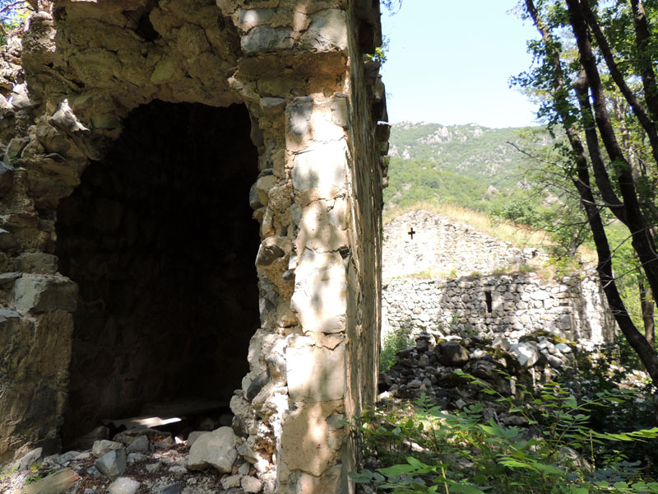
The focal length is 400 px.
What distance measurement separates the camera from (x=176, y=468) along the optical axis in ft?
7.80

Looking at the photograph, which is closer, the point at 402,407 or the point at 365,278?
the point at 365,278

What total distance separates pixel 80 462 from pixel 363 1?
3557 mm

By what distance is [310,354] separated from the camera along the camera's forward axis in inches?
67.7

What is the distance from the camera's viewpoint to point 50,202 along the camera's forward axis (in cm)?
318

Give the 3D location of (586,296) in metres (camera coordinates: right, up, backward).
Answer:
(7.02, -1.36, -10.87)

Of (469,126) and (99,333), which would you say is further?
(469,126)

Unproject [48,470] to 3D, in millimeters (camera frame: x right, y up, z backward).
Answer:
(-1814, -1442, -2568)

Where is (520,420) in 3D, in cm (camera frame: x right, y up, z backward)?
(206, -186, -427)

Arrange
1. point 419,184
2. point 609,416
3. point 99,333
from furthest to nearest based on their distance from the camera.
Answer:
point 419,184, point 609,416, point 99,333

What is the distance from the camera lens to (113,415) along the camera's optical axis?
155 inches

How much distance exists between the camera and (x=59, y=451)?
290 cm

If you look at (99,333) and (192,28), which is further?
(99,333)

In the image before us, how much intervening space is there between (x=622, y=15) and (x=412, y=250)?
11.2 meters

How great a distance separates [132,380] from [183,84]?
318 cm

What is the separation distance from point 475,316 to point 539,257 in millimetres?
3006

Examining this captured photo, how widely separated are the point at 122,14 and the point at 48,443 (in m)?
3.02

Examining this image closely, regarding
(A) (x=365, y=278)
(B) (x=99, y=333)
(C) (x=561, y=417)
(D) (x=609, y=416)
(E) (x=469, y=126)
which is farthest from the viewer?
(E) (x=469, y=126)

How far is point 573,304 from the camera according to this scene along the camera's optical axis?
10734 mm

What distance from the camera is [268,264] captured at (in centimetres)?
220

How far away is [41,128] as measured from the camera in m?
2.99

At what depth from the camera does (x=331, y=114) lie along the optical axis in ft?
6.48

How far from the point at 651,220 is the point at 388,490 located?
538 cm
